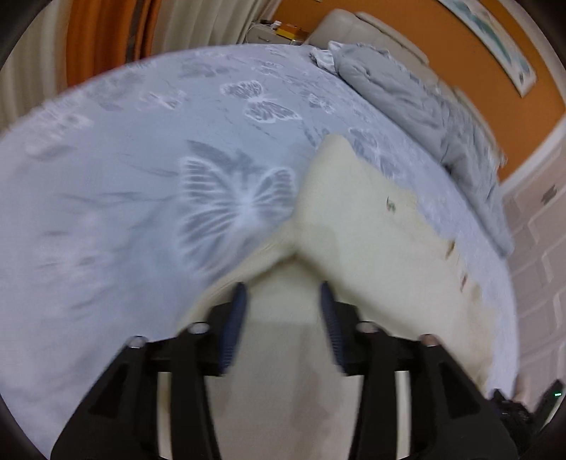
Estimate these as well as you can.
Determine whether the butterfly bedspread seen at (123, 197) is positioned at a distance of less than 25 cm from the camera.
yes
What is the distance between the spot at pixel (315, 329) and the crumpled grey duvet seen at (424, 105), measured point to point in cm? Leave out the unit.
120.1
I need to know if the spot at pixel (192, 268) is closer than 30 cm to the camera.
yes
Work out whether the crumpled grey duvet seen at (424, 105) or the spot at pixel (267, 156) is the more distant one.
crumpled grey duvet seen at (424, 105)
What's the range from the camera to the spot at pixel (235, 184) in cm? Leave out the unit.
18.6
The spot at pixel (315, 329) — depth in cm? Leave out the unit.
14.7
